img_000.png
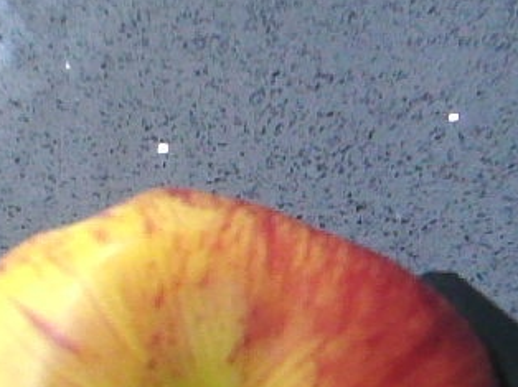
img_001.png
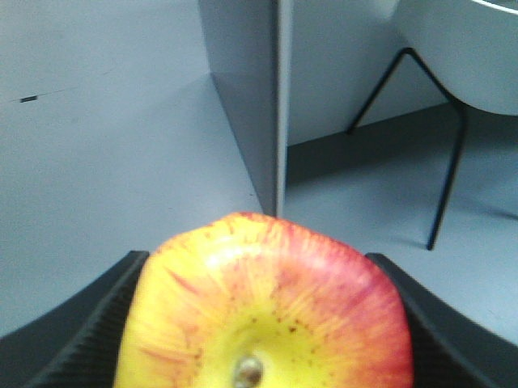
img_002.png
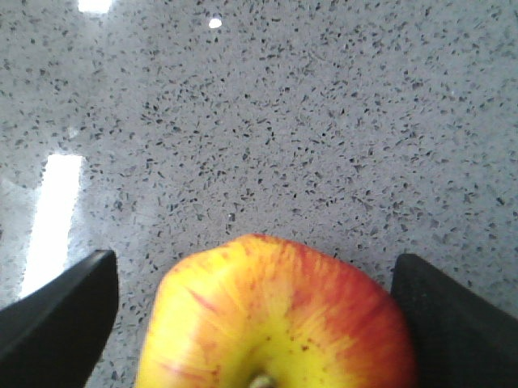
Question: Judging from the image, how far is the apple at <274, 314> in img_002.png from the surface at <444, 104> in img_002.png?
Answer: It's about 12.9 centimetres.

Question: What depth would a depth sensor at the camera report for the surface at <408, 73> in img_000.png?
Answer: About 40.0 centimetres.

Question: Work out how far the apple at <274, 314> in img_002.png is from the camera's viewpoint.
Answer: About 8.3 centimetres from the camera.

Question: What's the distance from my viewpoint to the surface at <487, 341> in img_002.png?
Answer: Maybe 7.1 centimetres.

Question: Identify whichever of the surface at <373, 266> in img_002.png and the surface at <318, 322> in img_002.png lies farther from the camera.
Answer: The surface at <373, 266> in img_002.png is more distant.

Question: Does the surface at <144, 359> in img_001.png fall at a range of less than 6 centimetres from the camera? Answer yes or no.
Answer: No

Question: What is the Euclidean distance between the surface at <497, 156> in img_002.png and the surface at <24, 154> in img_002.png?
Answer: 19.0 centimetres or so.

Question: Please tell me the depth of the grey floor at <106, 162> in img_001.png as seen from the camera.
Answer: I'd estimate 145.1 centimetres.

